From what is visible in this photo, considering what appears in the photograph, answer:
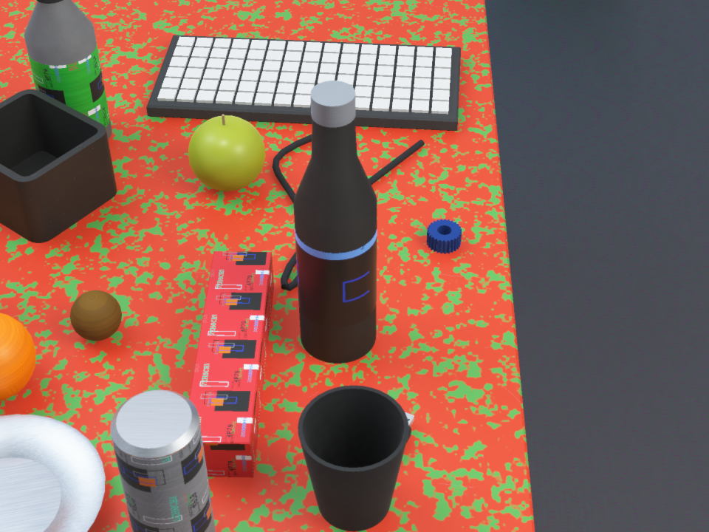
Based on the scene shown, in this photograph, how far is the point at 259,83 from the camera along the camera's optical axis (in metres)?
1.186

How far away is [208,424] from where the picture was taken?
0.840 meters

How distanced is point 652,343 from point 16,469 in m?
1.326

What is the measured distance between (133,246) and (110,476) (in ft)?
0.806

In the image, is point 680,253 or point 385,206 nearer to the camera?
point 385,206

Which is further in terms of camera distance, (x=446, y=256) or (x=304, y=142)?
(x=304, y=142)

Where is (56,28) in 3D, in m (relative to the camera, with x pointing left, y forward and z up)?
(0.260, 1.052, 0.207)

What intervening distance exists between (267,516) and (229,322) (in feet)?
0.519

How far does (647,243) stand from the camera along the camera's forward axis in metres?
2.146

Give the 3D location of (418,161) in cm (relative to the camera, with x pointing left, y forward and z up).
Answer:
(-5.9, 112.1, 9.7)

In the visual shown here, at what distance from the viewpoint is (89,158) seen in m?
1.038

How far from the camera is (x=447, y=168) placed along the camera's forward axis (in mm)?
1112

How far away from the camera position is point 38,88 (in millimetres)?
1095

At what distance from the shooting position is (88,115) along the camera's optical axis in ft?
3.646

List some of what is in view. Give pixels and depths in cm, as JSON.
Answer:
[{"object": "keyboard", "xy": [291, 75], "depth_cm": 119.6}, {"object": "cup", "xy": [353, 442], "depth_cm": 83.6}]

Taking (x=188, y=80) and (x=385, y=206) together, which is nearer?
(x=385, y=206)

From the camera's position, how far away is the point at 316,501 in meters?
0.839

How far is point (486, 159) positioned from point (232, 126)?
0.240m
